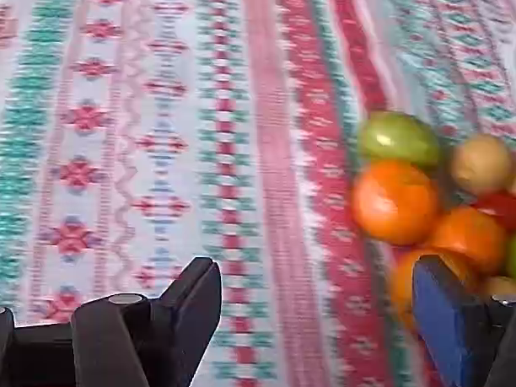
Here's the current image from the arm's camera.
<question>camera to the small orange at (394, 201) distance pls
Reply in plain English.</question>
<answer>The small orange at (394, 201) has a depth from the camera of 22.8 cm.</answer>
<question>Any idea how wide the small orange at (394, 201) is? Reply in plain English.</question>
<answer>The width of the small orange at (394, 201) is 3.4 cm.</answer>
